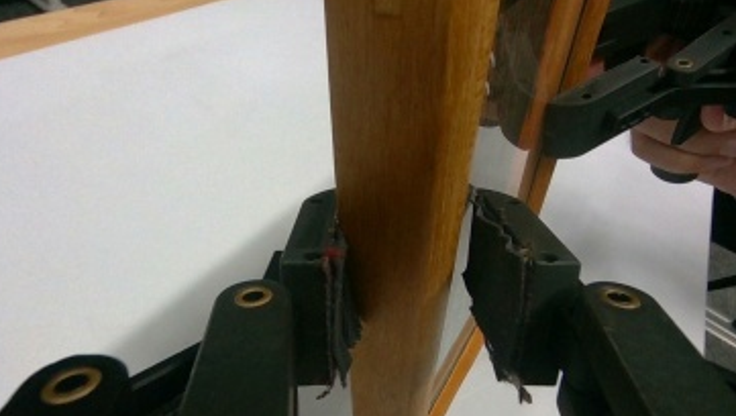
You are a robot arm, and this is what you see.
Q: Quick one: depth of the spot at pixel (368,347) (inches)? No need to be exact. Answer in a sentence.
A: The z-distance from the camera to the spot at pixel (368,347) is 4 inches.
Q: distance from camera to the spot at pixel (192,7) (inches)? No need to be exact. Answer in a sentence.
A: From where the picture was taken, the spot at pixel (192,7) is about 19 inches away.
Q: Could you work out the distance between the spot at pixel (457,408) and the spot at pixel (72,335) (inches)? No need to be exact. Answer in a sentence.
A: The distance of the spot at pixel (457,408) from the spot at pixel (72,335) is about 7 inches.
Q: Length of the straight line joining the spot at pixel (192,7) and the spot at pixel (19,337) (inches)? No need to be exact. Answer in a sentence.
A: A straight line from the spot at pixel (192,7) to the spot at pixel (19,337) would be 16 inches long.
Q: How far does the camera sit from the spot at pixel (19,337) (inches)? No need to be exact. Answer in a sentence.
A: The distance from the camera to the spot at pixel (19,337) is 8 inches.
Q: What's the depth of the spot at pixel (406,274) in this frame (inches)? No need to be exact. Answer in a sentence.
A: From the viewpoint of this photo, the spot at pixel (406,274) is 3 inches away.
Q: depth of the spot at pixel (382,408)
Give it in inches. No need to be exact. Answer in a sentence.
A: Along the camera's viewing axis, the spot at pixel (382,408) is 4 inches out.
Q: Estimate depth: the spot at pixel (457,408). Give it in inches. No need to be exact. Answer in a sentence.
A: From the lens, the spot at pixel (457,408) is about 8 inches away.
